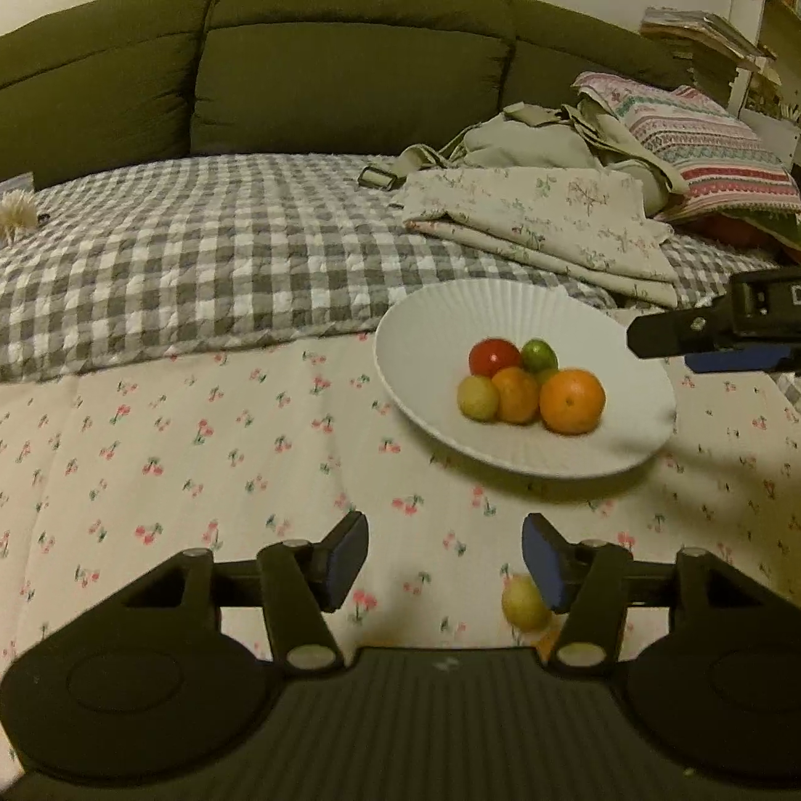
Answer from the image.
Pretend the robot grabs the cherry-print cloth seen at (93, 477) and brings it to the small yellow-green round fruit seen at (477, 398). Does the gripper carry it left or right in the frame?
right
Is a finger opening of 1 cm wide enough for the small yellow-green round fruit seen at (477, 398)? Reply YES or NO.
NO
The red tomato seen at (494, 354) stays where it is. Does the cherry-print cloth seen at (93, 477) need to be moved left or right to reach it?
right
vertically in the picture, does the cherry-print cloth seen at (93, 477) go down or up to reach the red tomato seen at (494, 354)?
up
